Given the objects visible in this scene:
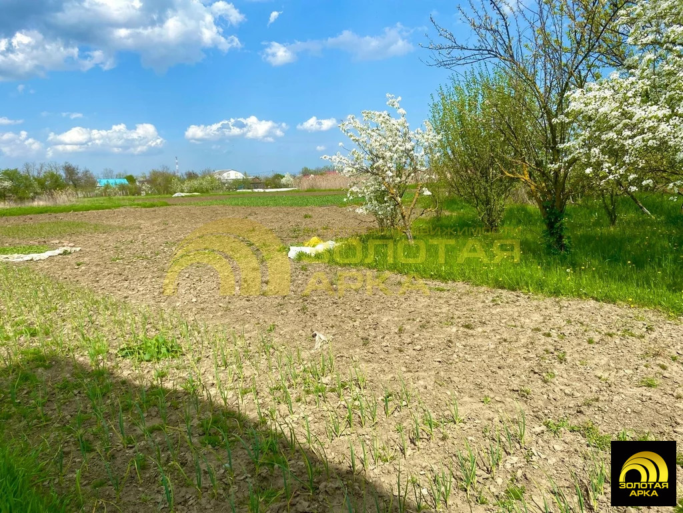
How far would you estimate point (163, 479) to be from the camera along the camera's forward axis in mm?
2260

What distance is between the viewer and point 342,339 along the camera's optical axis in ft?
13.9

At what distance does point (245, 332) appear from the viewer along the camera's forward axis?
457 cm

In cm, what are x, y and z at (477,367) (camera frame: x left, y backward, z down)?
(-122, -351, 99)

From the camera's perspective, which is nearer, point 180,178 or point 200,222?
point 200,222

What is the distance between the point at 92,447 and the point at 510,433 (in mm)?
2958

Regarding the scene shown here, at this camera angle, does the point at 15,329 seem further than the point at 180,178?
No

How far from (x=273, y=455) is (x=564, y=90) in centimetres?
640

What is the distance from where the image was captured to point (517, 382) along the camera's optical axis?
128 inches

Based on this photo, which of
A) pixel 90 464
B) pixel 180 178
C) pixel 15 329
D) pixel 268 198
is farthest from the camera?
pixel 180 178

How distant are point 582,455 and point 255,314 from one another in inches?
149

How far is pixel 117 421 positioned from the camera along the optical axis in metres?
3.08

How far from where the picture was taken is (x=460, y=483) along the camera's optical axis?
7.65 feet

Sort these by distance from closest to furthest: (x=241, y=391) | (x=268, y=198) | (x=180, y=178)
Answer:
(x=241, y=391) < (x=268, y=198) < (x=180, y=178)

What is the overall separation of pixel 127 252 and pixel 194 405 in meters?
7.19

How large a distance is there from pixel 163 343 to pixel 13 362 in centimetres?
152

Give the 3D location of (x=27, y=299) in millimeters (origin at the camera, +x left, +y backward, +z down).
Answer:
(4819, -5980, 659)

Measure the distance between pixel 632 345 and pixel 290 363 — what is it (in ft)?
10.7

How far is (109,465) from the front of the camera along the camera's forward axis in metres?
2.59

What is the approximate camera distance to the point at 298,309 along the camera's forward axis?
203 inches

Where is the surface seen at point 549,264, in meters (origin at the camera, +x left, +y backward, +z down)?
(-3.31, -6.22, 0.12)

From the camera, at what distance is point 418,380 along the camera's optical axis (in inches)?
133

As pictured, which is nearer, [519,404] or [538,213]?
[519,404]
